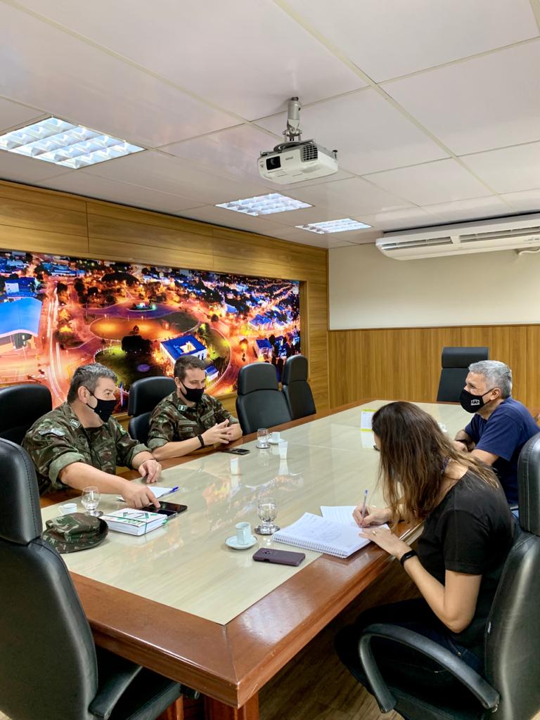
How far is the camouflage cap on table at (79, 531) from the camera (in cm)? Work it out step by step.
Edge pixels: (44, 538), (107, 525)
Real size across the line of sight ~ 21.8 cm
Size in the image = sqrt((107 - 44)**2 + (538 - 525)**2) = 64 px
Focal length ~ 510 px
Distance from the camera = focal length * real size / size in the image = 510 * 21.8 / 64 = 173.7 cm
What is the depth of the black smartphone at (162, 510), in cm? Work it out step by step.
Edge pixels: (143, 510), (187, 507)
Real size across the line of sight ~ 17.4 cm
Size in the image = sqrt((187 - 143)**2 + (510 - 507)**2) = 44 px
Distance from the camera = focal length * real size / size in the image = 510 * 17.4 / 44 = 201.7 cm
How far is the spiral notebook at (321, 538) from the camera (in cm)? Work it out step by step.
Edge pixels: (284, 527), (364, 547)
Real size across the line of sight ~ 27.8 cm
Size in the image = sqrt((364 - 284)**2 + (547 - 527)**2) = 82 px
Distance from the camera = focal length * real size / size in the image = 510 * 27.8 / 82 = 172.9 cm
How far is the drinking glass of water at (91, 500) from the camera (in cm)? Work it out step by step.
Edge pixels: (89, 487), (93, 516)
Real size across the line of sight ~ 11.4 cm
Size in the image = sqrt((93 - 89)**2 + (516 - 487)**2) = 29 px
Distance from the camera = focal length * real size / size in the image = 510 * 11.4 / 29 = 200.5 cm
